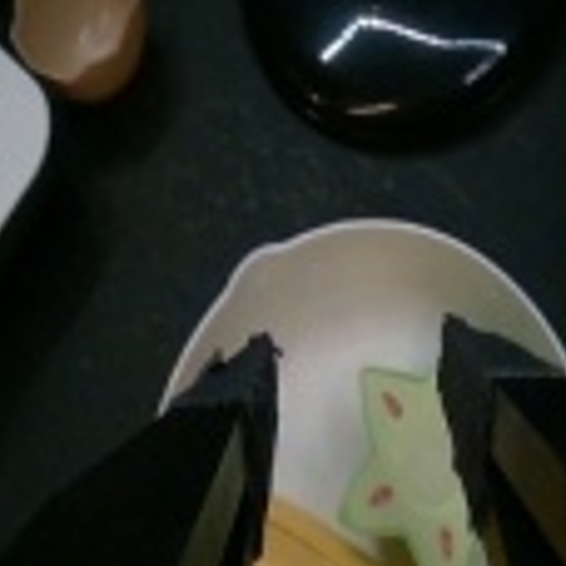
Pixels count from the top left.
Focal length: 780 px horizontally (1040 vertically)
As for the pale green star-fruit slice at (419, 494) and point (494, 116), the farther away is point (494, 116).
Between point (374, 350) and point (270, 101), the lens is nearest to point (374, 350).
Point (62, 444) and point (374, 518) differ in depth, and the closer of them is point (374, 518).
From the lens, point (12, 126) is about 24 cm away.
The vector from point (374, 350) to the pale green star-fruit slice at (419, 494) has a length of 4 cm.
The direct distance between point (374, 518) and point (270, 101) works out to 11 cm.
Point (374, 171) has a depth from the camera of 24 cm.
